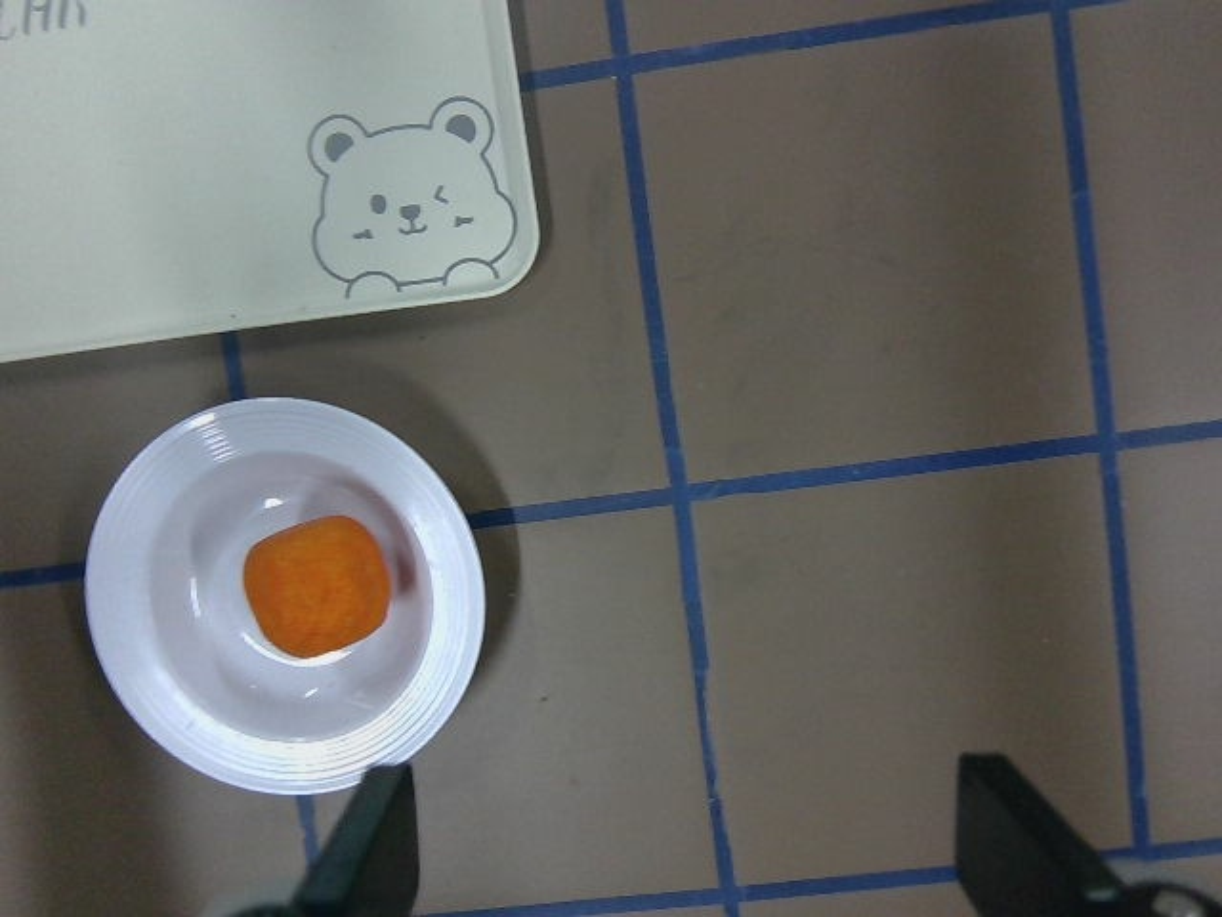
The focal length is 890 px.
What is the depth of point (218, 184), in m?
0.50
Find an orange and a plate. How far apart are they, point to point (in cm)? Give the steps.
Orange: pixel (316, 577), depth ~ 44.5 cm
Plate: pixel (270, 721), depth ~ 50.3 cm
Offset in the image plane ~ 10.0 cm
Depth offset = 50.3 - 44.5 = 5.8 cm
Straight-line distance = sqrt(offset in the image plane**2 + depth offset**2) = sqrt(10.0**2 + 5.8**2) = 11.6 cm
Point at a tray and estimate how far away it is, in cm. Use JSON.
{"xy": [226, 163], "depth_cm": 49.7}
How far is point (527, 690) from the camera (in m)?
0.52
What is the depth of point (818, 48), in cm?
47.9
